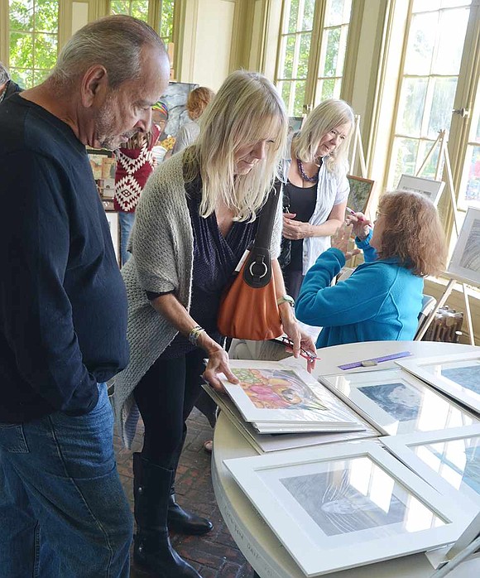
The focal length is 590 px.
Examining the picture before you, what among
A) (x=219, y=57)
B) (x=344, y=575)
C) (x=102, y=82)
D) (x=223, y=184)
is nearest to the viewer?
(x=344, y=575)

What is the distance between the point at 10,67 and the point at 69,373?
28.4 feet

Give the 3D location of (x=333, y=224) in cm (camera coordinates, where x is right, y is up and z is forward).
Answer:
(47, 32, 299)

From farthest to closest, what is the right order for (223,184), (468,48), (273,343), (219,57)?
(219,57) → (468,48) → (273,343) → (223,184)

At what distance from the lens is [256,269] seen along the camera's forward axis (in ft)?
5.66

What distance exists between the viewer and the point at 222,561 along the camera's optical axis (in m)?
2.06

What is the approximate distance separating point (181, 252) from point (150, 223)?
115mm

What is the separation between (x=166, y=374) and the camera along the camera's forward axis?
1719mm

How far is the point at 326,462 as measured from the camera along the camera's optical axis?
1.16 meters

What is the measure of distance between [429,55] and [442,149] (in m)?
1.22

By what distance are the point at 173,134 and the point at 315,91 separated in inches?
66.3

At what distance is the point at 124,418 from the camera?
183 centimetres

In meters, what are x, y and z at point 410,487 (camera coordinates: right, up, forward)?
(0.31, -0.36, 1.08)

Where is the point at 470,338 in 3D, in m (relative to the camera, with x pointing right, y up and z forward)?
(1.36, -0.29, 3.50)

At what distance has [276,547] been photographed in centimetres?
94

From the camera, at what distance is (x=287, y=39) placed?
21.3 feet

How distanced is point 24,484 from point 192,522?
1013 mm

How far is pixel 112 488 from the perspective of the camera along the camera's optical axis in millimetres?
1291

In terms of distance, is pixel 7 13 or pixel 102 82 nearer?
pixel 102 82

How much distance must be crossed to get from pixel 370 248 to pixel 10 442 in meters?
1.69

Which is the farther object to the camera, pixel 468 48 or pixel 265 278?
pixel 468 48

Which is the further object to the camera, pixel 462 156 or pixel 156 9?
pixel 156 9

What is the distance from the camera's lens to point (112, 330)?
1223 millimetres
